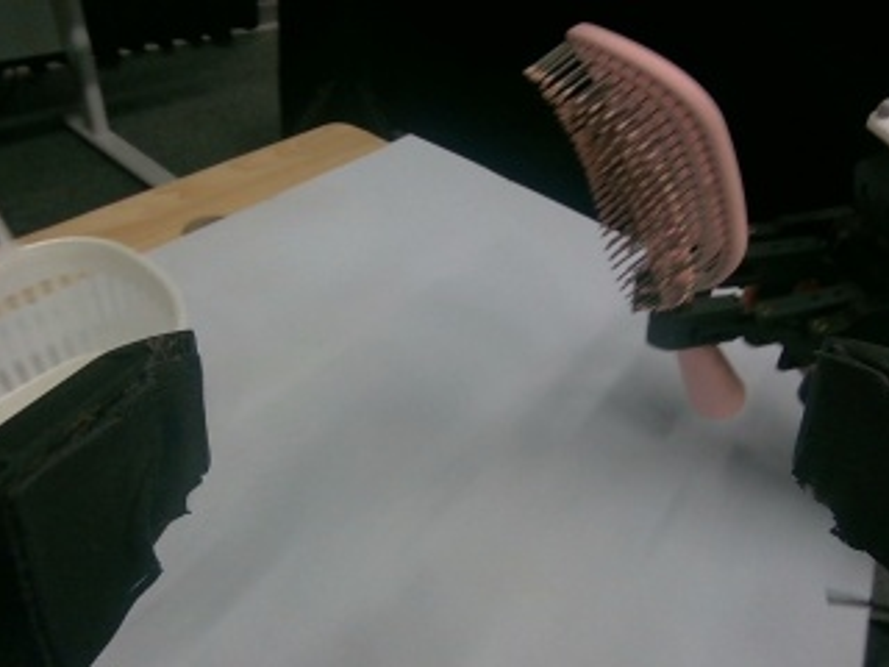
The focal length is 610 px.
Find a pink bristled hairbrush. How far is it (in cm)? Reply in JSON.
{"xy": [637, 115], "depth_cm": 20.8}
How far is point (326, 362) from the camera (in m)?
0.39
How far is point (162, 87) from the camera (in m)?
2.06
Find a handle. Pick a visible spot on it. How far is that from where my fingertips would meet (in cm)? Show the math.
Where the fingertips would meet: at (495, 374), depth ≈ 11.4 cm
Handle: at (715, 393), depth ≈ 31.3 cm
Forward = object depth - fingertip depth = 31.3 - 11.4 = 19.9 cm
Right of the fingertips ≈ 13.1 cm
Down from the fingertips ≈ 2.3 cm
Distance = sqrt(forward^2 + right^2 + down^2) = sqrt(19.9^2 + 13.1^2 + 2.3^2) = 23.9 cm
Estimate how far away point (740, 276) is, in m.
0.29
